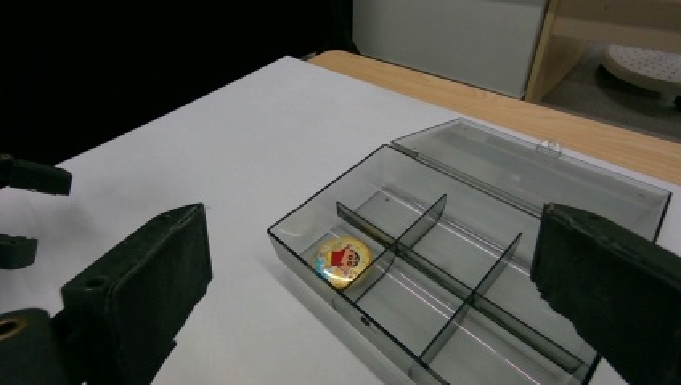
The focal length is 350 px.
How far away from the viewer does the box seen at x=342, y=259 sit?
25.5 cm
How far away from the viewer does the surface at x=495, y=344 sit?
20.4 cm
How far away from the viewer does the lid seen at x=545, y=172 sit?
30.7 cm
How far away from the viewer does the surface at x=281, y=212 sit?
30.7 cm
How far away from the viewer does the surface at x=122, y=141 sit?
42.6 cm
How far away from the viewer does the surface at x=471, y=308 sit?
22.0 cm
